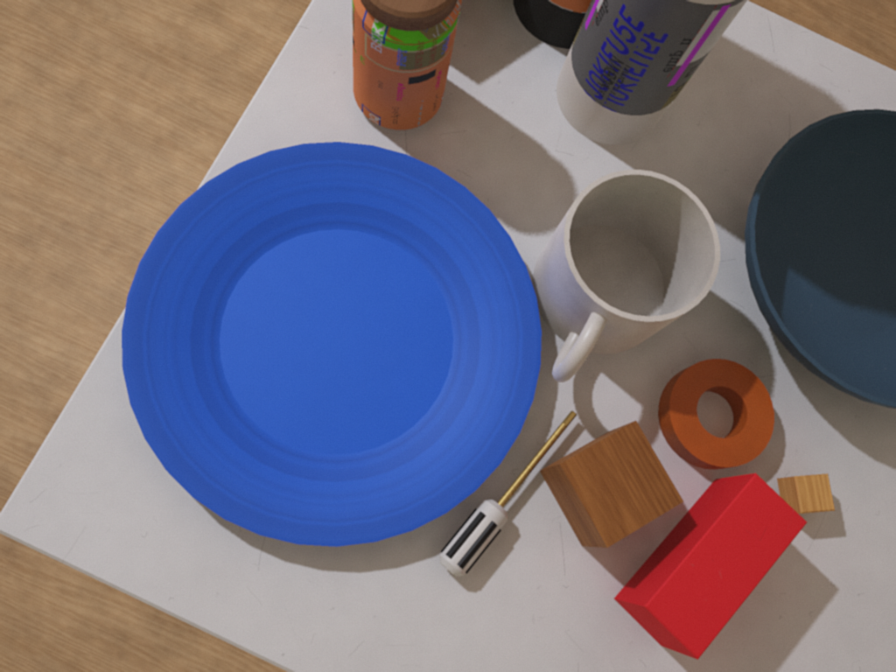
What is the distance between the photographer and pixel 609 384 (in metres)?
0.502

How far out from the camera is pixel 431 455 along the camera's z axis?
469 millimetres

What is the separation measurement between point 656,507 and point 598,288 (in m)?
0.147

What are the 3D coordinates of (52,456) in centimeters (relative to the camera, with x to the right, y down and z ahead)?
(-22.6, 6.9, 45.6)

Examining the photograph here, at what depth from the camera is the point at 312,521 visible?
1.465ft

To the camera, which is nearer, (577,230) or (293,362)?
(293,362)

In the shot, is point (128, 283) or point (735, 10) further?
point (128, 283)

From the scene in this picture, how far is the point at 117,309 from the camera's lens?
1.365 metres

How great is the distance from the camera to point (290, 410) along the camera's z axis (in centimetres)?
47.3

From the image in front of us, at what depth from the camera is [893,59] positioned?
1665mm

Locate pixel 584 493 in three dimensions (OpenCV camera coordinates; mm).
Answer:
(74, 86, 433)

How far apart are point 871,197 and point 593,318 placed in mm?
252

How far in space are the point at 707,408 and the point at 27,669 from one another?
3.849ft

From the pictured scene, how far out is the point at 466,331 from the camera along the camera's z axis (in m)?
0.493

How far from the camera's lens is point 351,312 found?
0.491 metres

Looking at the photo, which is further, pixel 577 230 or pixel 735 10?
pixel 577 230

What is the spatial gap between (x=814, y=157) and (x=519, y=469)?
0.285 m
